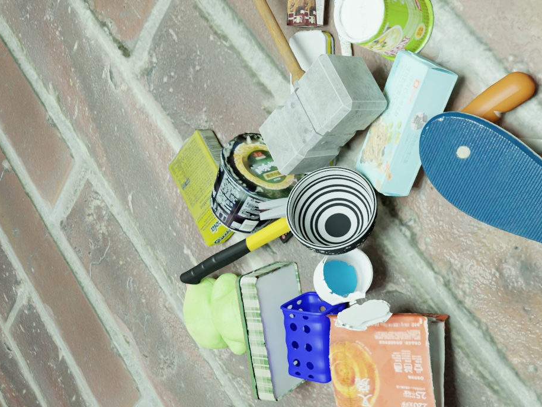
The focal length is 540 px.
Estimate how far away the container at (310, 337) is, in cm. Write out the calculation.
Opposite edges: (314, 291), (314, 382)
Real size ≈ 14.1 cm
Size in pixels = 382 - 291 = 91 px
Depth = focal length · real size / size in pixels = 540 · 14.1 / 91 = 83.7 cm
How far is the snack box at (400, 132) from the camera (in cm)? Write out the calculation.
Opposite edges: (430, 60), (375, 189)
Real size ≈ 18.2 cm
Size in pixels = √((430 - 375)² + (189 - 60)²) = 140 px
Depth = focal length · real size / size in pixels = 540 · 18.2 / 140 = 70.2 cm
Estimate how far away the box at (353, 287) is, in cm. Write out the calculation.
Opposite edges: (333, 255), (366, 329)
Real size ≈ 11.2 cm
Size in pixels = √((366 - 333)² + (329 - 255)²) = 81 px
Depth = focal length · real size / size in pixels = 540 · 11.2 / 81 = 74.7 cm
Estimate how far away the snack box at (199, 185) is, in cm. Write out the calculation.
Opposite edges: (194, 130), (209, 246)
Real size ≈ 20.6 cm
Size in pixels = √((209 - 194)² + (246 - 130)²) = 117 px
Depth = focal length · real size / size in pixels = 540 · 20.6 / 117 = 95.1 cm
